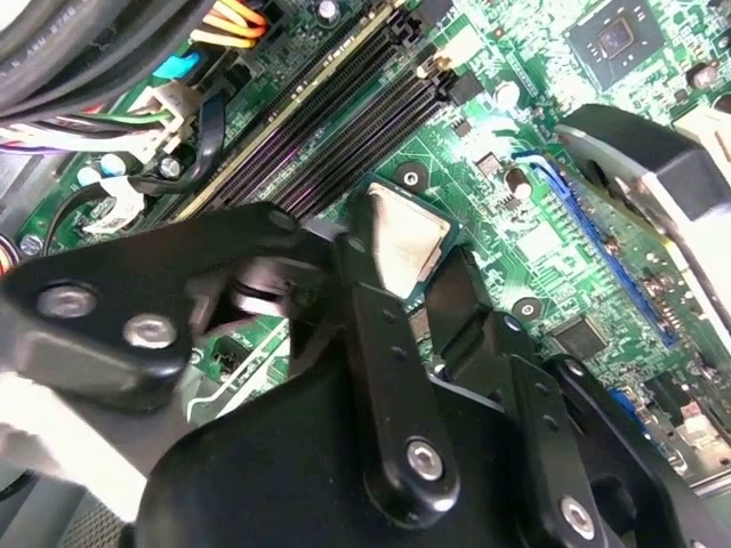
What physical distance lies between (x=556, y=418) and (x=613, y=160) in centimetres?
5.5

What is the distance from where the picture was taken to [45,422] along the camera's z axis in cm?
6.6

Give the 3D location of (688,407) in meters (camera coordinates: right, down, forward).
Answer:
(0.136, 0.057, 0.188)

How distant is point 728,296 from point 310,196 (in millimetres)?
116

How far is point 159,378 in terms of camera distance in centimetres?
6.6

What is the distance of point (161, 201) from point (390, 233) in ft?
0.260

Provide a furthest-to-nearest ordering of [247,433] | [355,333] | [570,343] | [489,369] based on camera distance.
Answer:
[570,343] > [489,369] > [355,333] > [247,433]

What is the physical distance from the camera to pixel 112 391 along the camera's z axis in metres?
0.066

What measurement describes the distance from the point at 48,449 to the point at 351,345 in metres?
0.050

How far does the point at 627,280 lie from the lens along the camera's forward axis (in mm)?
164

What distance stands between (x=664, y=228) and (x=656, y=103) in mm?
69

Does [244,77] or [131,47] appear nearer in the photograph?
[131,47]

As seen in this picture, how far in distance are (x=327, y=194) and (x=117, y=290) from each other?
0.295 ft

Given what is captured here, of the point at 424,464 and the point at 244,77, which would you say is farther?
the point at 244,77

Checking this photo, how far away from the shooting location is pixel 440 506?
6.2 cm

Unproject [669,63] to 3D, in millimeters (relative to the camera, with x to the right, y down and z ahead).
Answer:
(92, -63, 135)

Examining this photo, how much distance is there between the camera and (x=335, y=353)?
89 millimetres

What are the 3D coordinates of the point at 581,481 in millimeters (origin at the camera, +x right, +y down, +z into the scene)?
(38, 36, 78)

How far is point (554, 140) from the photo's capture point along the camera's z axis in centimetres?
14.8

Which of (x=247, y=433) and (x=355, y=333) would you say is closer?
(x=247, y=433)

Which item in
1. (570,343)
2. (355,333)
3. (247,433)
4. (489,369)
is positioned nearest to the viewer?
(247,433)

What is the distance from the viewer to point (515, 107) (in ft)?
0.467

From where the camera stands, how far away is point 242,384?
180 millimetres
